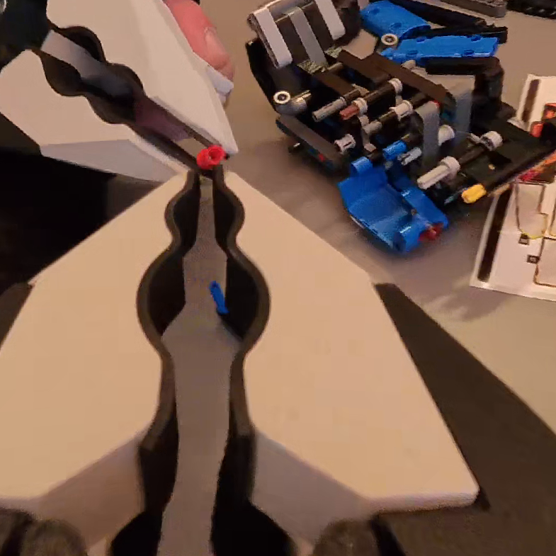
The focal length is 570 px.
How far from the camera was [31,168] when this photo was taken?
1.143 ft

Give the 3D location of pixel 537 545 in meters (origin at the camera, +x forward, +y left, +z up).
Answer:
(0.066, -0.026, -0.027)

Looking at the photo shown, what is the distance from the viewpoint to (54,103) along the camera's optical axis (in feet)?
0.567

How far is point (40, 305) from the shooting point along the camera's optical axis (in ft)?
0.281

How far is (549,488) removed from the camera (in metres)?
0.072

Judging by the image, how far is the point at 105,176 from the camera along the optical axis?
35.0 cm

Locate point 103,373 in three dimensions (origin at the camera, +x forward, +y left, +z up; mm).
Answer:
(77, 24, -13)

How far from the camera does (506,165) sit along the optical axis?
222 millimetres

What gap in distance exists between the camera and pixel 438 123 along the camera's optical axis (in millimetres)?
229

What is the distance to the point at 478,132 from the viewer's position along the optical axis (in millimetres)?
240

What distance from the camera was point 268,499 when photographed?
0.251ft
